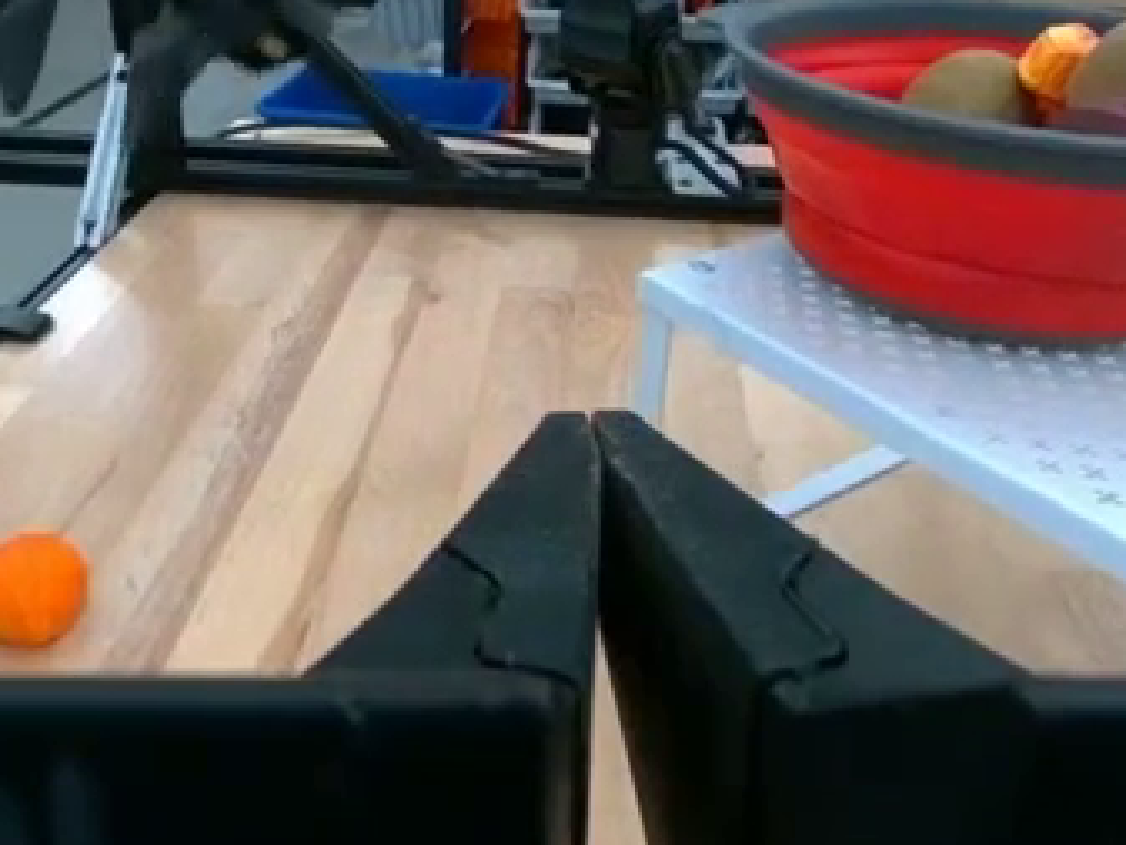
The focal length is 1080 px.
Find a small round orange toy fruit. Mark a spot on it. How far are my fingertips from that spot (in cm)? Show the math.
Where the fingertips would meet: pixel (584, 451), depth ≈ 10.9 cm
Small round orange toy fruit: pixel (31, 569), depth ≈ 40.3 cm
Forward = object depth - fingertip depth = 40.3 - 10.9 = 29.4 cm
Right of the fingertips ≈ -17.9 cm
Down from the fingertips ≈ 9.5 cm
Total distance = √(forward² + right² + down²) = √(29.4² + (-17.9)² + 9.5²) = 35.7 cm
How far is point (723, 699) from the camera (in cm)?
6.4
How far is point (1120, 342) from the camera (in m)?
0.335
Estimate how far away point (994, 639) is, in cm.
41.7
